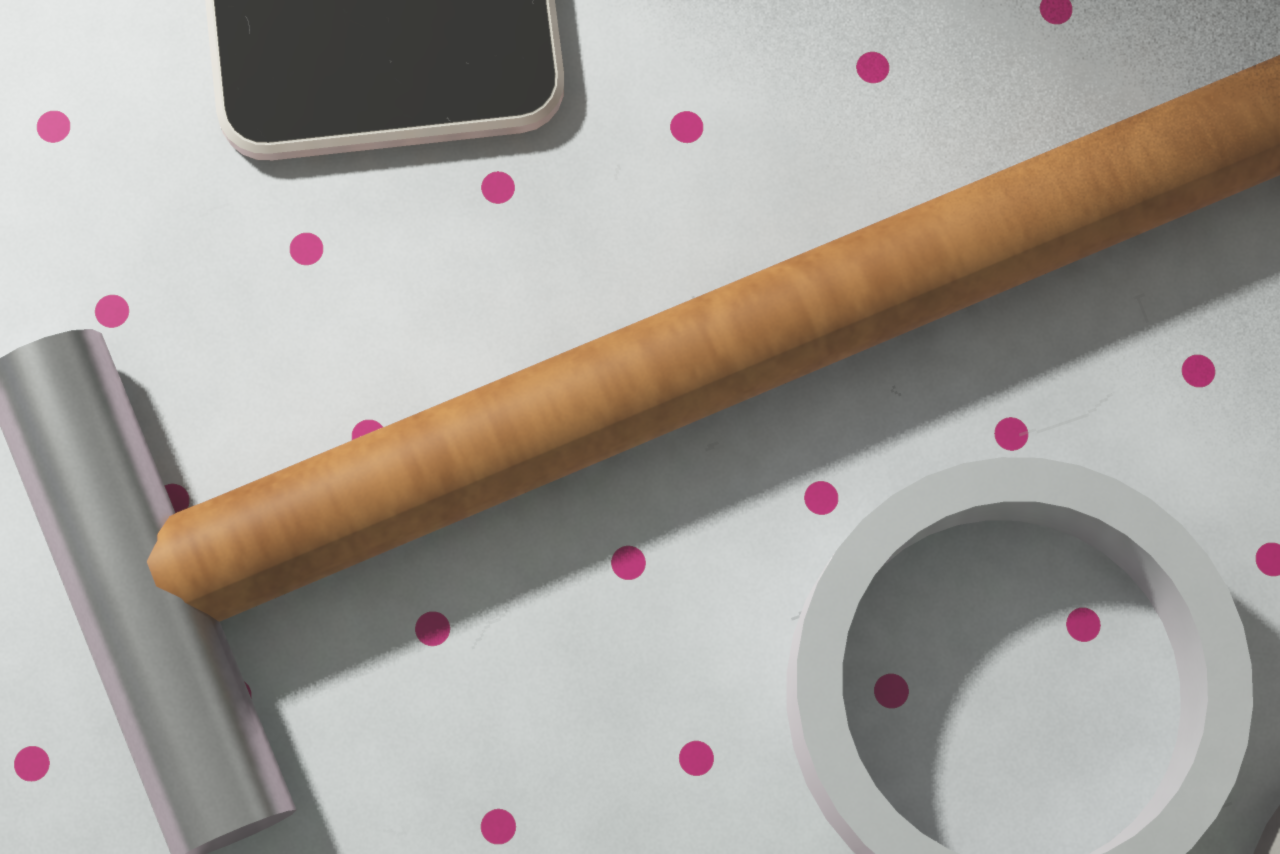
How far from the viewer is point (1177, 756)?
0.571 m

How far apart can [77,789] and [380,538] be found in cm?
8.4

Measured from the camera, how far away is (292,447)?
0.583 m

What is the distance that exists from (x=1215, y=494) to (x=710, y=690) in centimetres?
11.9

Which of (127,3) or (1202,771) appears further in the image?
(127,3)

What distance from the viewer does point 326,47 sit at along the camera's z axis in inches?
23.34

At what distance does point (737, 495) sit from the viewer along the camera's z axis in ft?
1.918

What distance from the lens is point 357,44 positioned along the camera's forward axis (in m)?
0.593

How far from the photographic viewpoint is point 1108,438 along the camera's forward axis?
59.0 cm

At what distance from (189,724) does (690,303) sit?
13.7cm

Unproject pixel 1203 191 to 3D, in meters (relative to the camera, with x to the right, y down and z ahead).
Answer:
(0.122, -0.051, 0.582)

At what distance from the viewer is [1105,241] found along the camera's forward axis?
0.582 meters

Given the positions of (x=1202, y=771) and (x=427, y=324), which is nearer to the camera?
(x=1202, y=771)

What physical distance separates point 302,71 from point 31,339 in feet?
0.273

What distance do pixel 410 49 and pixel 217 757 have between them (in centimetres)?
16.2

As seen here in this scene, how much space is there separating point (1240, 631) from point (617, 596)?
0.131 meters

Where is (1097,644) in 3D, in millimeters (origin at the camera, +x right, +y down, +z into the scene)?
(99, 47, 581)

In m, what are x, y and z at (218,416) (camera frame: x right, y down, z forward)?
(-0.092, -0.002, 0.584)

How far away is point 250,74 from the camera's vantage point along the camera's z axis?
23.27 inches

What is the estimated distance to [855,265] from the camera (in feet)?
1.869
